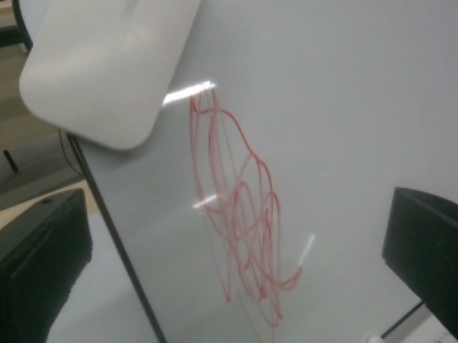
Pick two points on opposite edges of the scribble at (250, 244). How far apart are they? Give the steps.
Physical size ~ 14.7 cm
Edges: (201, 93), (277, 326)
Size in the image = sqrt((277 - 201)**2 + (326 - 93)**2) = 245 px
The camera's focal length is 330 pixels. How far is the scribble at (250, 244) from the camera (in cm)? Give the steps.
Distance from the camera = focal length * physical size / size in the image = 330 * 14.7 / 245 = 19.8 cm
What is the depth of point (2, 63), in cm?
120.1
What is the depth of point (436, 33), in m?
0.270
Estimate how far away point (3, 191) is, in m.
1.606
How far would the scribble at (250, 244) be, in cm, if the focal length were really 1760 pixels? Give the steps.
Distance from the camera = focal length * physical size / size in the image = 1760 * 14.7 / 245 = 105.6 cm
